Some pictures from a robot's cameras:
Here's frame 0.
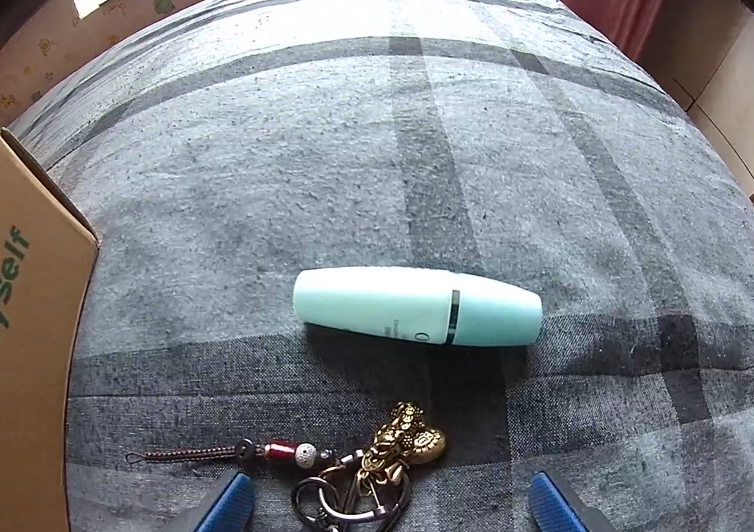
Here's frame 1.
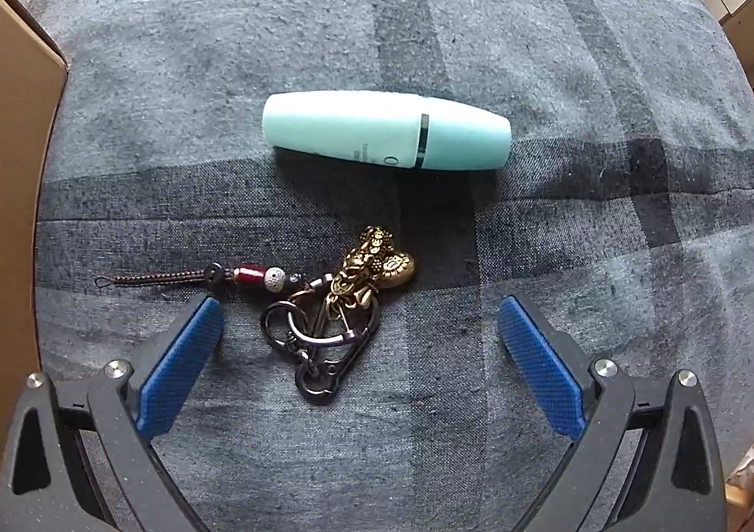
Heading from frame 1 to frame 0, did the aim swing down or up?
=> Up.
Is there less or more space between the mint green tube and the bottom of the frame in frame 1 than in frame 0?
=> More.
